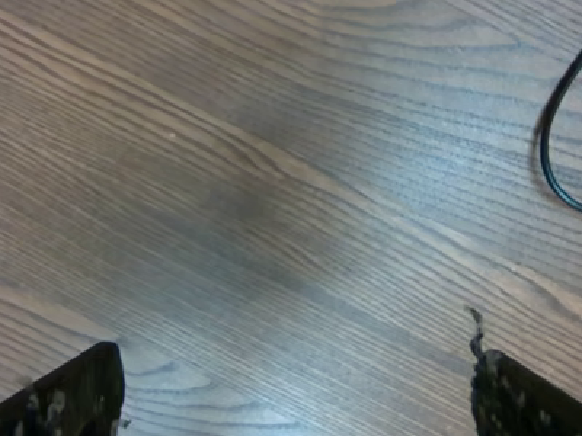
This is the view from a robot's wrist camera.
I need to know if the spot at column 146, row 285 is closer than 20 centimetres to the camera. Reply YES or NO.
NO
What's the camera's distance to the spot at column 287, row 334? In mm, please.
317 millimetres
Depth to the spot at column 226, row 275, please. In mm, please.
313 millimetres
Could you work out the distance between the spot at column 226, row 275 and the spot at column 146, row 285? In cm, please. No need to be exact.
5 centimetres
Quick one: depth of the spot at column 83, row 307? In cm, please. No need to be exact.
32 centimetres
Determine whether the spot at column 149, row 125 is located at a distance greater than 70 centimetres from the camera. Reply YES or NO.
NO
